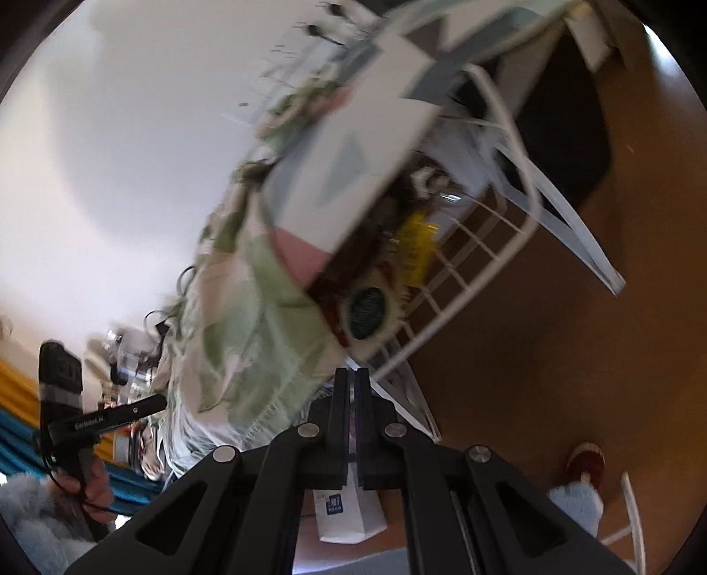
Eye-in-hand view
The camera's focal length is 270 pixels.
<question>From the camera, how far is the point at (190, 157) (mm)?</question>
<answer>535 millimeters</answer>
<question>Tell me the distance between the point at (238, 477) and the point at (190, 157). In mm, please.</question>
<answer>739 millimeters</answer>
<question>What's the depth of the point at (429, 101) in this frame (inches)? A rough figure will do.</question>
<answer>4 inches</answer>
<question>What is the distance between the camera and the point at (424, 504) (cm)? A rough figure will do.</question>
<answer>5 centimeters</answer>
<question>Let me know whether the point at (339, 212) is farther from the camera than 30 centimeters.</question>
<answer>No</answer>
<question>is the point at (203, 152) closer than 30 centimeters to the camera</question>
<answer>No</answer>
